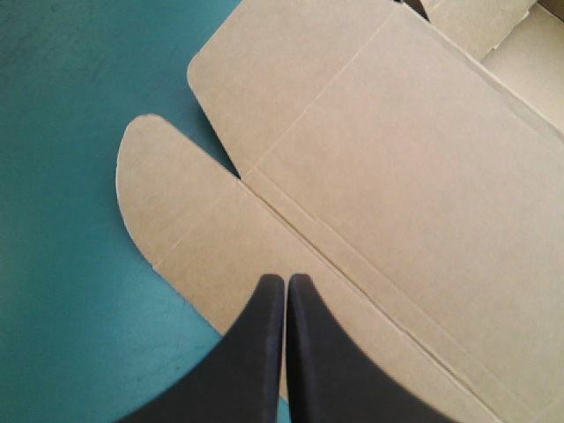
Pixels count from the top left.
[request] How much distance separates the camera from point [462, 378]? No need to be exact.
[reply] 31 cm
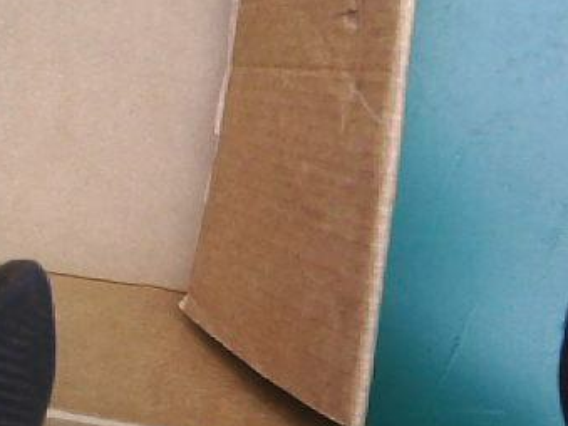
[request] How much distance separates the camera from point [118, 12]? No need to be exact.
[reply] 30 cm
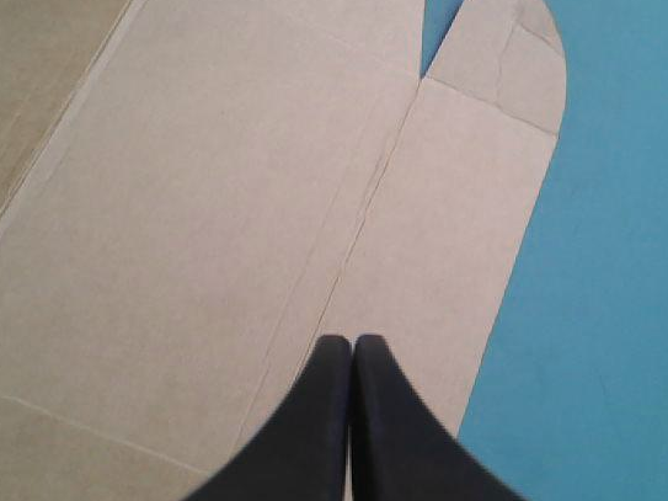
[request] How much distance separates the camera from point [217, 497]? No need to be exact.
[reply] 7 cm
